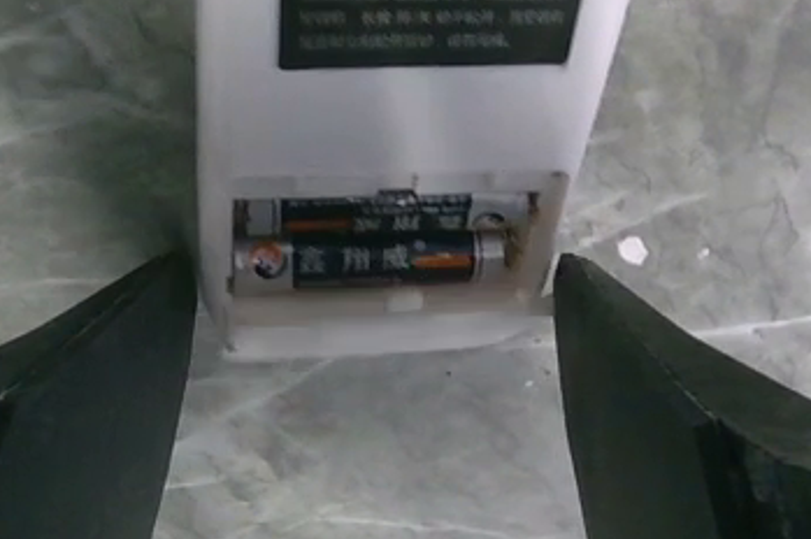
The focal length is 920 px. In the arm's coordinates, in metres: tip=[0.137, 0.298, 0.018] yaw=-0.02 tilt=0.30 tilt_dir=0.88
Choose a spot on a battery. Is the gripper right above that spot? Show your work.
Battery: pixel (307, 261)
Where the gripper would land: (367, 276)
Offset right in the image ≈ -0.009 m
Offset up in the image ≈ 0.012 m
Image right, in the arm's axes = (cos(yaw), sin(yaw)) = (cos(-0.02), sin(-0.02)) = (1.000, -0.020)
Image up, in the arm's axes = (-sin(yaw), cos(yaw)) = (0.020, 1.000)
Move = offset right · image right + offset up · image up = -0.009 · (1.000, -0.020) + 0.012 · (0.020, 1.000) = (-0.009, 0.012) m
New position = tip + move = (0.137, 0.298) + (-0.009, 0.012) = (0.128, 0.310) m
Length of the move = √((-0.009)² + 0.012²) = 0.015 m
Lined up (within 0.02 m)? 0.015 < 0.02, so yes
